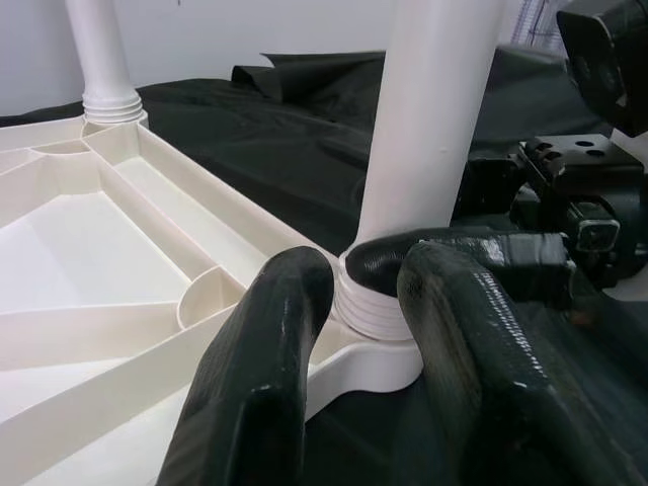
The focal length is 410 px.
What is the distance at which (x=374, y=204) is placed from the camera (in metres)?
0.150

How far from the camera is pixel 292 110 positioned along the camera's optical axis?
20.50 inches

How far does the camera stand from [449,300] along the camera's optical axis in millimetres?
70

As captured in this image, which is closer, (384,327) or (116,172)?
(384,327)

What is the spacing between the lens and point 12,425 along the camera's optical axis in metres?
0.131

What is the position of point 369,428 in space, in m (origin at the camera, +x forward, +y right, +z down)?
(0.181, 0.019, 0.084)

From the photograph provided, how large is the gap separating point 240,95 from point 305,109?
0.085 m

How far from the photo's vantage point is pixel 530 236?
132mm

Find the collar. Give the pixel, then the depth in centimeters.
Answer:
(370, 304), 15.4 centimeters

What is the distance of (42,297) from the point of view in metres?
0.211

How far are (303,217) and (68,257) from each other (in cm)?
15.2

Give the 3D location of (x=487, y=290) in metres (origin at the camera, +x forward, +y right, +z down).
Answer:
(0.070, 0.027, 0.009)

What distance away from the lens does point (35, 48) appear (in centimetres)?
42.0

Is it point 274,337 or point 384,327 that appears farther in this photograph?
point 384,327

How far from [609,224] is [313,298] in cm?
11.5

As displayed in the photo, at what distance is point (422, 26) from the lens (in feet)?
0.393

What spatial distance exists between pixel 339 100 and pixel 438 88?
1.538 ft

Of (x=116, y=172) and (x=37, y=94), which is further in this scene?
(x=37, y=94)
